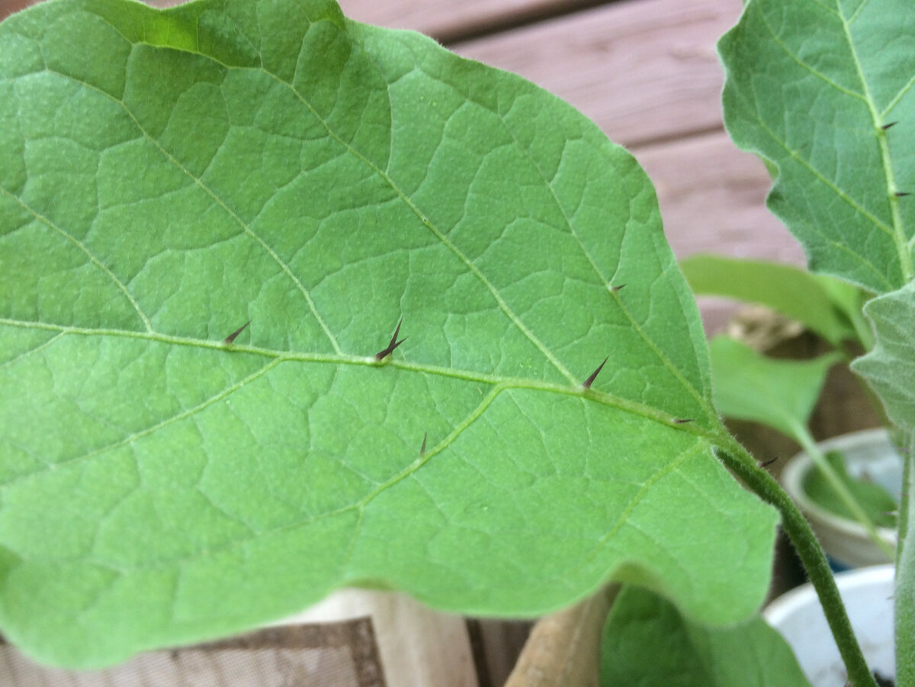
Looking through the camera, the green plant stem located at <841, 489> is about 17.1 inches away.
